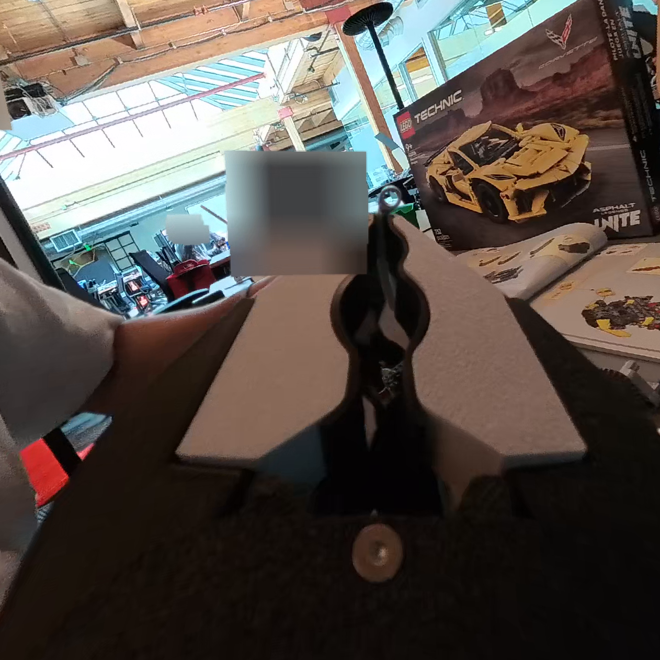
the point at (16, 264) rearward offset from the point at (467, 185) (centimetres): 13.1
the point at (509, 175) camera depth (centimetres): 52.9
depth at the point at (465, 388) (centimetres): 7.4
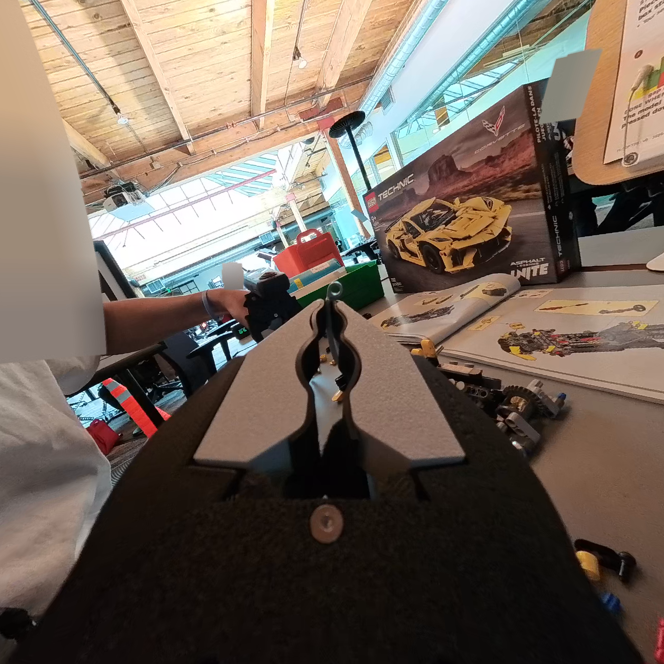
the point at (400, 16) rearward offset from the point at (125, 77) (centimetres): 96.6
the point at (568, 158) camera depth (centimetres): 86.2
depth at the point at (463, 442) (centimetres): 6.8
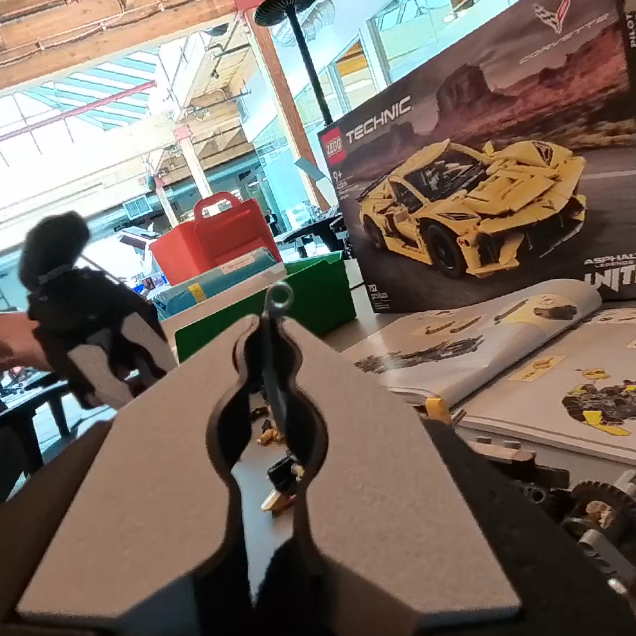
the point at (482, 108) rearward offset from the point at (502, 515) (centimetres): 44.8
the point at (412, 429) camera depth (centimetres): 9.3
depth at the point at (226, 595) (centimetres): 6.9
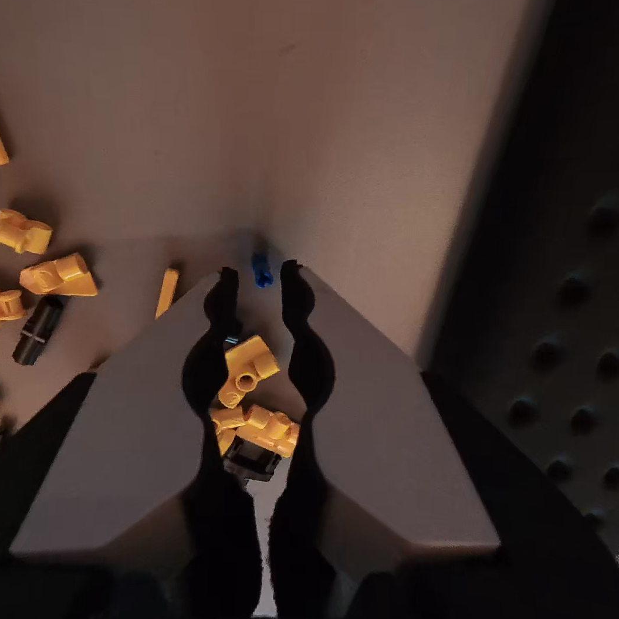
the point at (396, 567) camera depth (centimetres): 6.3
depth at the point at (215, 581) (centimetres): 18.7
